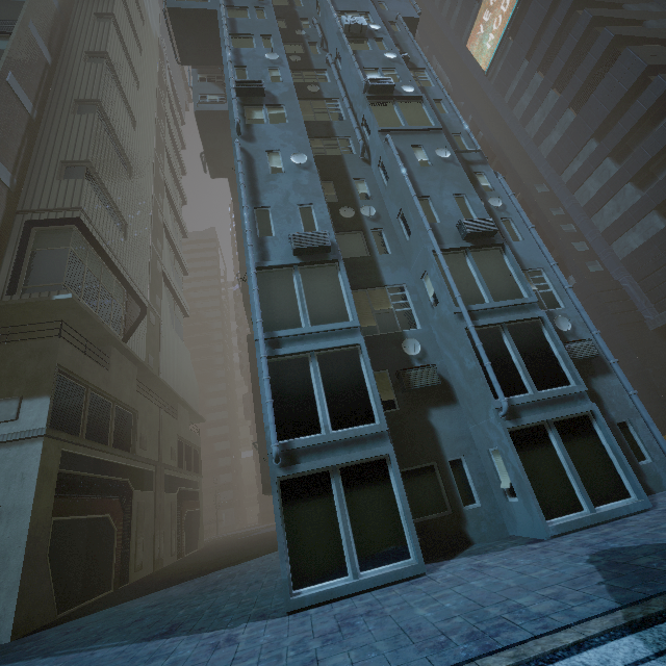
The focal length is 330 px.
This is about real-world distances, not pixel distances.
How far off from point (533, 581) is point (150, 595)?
1328 centimetres

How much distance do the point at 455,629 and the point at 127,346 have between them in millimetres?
20545

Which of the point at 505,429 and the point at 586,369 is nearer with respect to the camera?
the point at 505,429

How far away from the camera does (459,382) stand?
1043 centimetres

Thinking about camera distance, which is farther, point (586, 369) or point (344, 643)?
point (586, 369)

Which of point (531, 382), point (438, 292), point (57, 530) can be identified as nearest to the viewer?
point (531, 382)

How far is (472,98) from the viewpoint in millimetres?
35688

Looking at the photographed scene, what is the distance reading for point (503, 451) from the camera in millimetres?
8781

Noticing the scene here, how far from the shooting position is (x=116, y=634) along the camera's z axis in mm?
8047

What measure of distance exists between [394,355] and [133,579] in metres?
18.6

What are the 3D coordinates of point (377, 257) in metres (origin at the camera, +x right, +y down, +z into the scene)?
(1.72, -2.93, 12.94)

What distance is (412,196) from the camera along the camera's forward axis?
12023mm

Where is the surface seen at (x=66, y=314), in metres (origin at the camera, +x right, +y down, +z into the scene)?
(-12.44, -0.85, 15.52)

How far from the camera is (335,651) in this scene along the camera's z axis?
15.0ft

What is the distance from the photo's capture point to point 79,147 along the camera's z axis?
64.3 ft

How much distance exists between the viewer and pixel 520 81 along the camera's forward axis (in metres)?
32.3

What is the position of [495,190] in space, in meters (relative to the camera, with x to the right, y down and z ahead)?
(7.58, -6.61, 15.49)

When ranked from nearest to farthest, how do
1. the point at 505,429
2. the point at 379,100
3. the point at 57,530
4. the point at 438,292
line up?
the point at 505,429 < the point at 438,292 < the point at 57,530 < the point at 379,100

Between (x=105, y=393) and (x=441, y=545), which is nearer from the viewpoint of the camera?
(x=441, y=545)

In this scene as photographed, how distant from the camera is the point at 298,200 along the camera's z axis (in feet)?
38.7

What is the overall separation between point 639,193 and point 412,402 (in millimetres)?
26741

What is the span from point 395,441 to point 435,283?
206 inches

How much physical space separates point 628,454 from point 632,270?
2134cm
